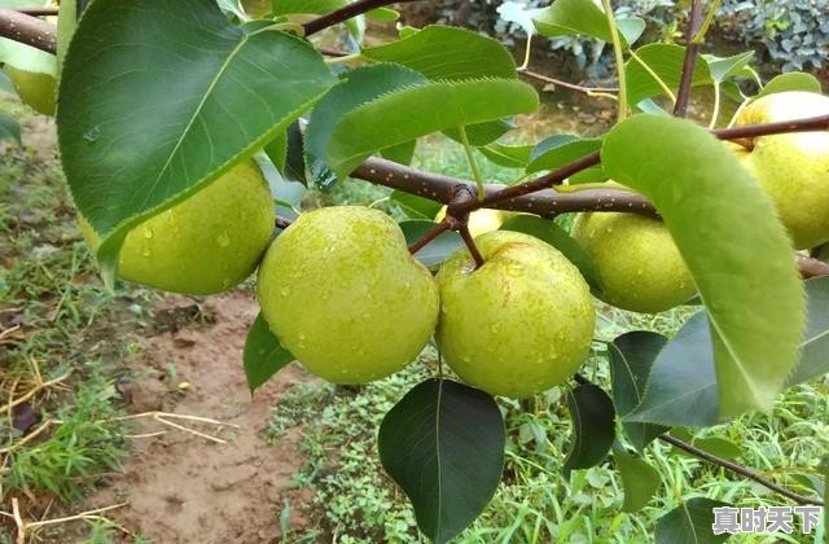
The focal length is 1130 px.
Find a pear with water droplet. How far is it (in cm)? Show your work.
Location: (200, 236)
Endpoints: (119, 275), (272, 202)
Size in pixels = √((272 - 119)² + (275 - 202)²) = 170 px
Actual size ≈ 7.5 cm
Depth = focal length · actual size / size in pixels = 1130 · 7.5 / 170 = 49.9 cm
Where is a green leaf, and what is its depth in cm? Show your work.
Location: (719, 250)
Endpoints: (657, 115), (784, 385)
Size in pixels = √((784 - 657)² + (385 - 115)²) = 298 px
Actual size ≈ 10.8 cm
Depth = focal length · actual size / size in pixels = 1130 · 10.8 / 298 = 41.0 cm
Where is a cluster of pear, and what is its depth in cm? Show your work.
Location: (403, 305)
Endpoints: (258, 281), (592, 328)
Size in pixels = √((592 - 258)² + (328 - 281)²) = 337 px
Actual size ≈ 15.0 cm
Depth = focal length · actual size / size in pixels = 1130 · 15.0 / 337 = 50.3 cm
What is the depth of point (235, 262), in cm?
51.4
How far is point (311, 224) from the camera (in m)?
0.506
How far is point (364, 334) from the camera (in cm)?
49.4
